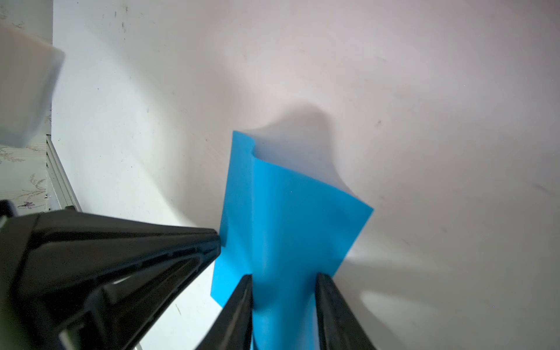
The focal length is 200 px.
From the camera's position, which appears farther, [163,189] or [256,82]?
[163,189]

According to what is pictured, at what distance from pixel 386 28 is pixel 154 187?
188 mm

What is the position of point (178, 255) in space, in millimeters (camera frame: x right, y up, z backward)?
(-54, -39, -102)

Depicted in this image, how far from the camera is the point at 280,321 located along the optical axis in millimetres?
81

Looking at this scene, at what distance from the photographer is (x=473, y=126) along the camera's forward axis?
60mm

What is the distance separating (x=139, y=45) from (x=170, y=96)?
0.065 meters

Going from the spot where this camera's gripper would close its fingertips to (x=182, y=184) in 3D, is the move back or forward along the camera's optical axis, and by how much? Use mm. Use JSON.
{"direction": "forward", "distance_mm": 51}

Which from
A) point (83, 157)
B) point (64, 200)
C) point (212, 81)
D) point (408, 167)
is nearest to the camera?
point (408, 167)

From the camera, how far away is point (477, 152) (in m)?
0.060

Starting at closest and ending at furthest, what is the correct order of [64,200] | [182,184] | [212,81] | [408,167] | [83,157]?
[408,167], [212,81], [182,184], [83,157], [64,200]

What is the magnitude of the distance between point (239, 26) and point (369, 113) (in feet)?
0.266

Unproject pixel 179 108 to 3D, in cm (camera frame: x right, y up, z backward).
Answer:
(-7.3, 4.4, -14.1)

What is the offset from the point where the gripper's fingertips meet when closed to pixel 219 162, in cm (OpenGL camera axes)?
(-3.9, 5.7, -2.7)

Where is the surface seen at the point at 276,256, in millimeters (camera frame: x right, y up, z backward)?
(-2, -33, -85)

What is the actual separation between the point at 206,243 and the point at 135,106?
0.148m

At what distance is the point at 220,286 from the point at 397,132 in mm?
134

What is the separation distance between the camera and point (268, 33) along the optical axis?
0.309ft

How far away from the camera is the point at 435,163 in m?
0.066

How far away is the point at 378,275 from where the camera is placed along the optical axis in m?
0.082

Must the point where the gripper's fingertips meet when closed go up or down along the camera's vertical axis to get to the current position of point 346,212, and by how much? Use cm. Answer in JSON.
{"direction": "up", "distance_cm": 3.6}

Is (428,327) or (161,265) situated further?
(161,265)

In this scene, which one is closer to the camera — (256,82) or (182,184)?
(256,82)

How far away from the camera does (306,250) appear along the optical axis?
0.087 metres

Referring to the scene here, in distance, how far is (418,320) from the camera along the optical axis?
0.249 feet

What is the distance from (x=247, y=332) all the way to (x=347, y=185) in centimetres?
7.2

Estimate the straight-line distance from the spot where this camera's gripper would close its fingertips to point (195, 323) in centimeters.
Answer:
12.0

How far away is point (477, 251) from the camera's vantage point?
0.208 feet
